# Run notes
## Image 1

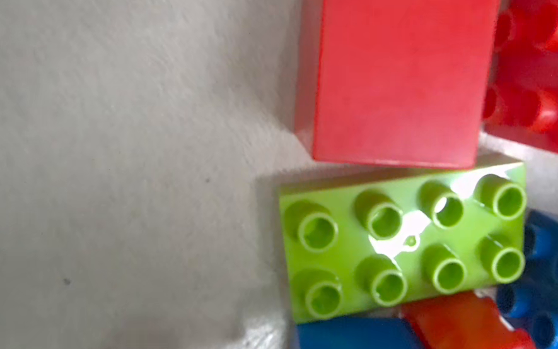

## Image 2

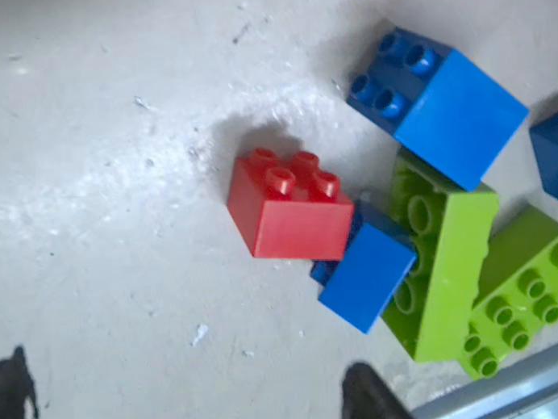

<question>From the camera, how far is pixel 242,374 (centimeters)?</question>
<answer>Its depth is about 23.7 centimetres.</answer>
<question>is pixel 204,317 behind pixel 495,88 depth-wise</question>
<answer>yes</answer>
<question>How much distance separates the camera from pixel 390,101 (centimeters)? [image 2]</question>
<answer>The depth is 17.9 centimetres.</answer>
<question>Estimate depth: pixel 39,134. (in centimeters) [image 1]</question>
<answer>Around 10.4 centimetres.</answer>
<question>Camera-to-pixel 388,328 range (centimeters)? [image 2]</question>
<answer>Looks like 25.5 centimetres.</answer>
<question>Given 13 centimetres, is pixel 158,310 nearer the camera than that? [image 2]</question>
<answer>no</answer>
